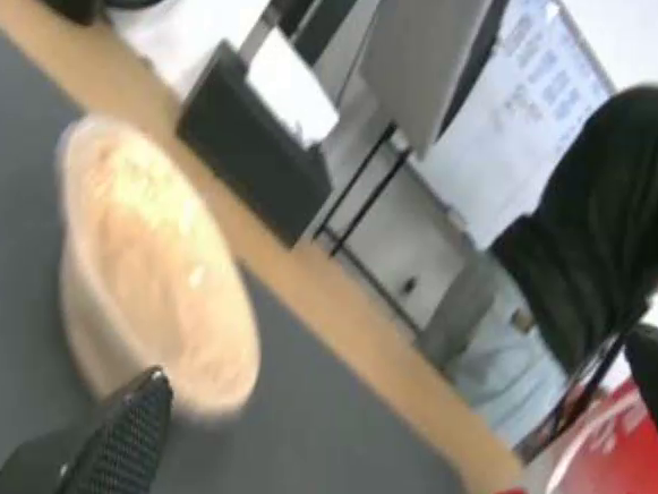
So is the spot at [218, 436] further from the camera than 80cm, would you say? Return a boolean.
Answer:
false
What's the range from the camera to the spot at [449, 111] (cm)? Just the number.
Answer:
178.8
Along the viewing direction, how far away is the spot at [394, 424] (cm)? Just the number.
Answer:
69.5
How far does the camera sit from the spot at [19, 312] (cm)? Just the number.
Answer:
33.7
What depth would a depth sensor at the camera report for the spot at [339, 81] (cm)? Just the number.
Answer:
285.5
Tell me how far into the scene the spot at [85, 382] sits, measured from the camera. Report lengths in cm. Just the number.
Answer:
34.1
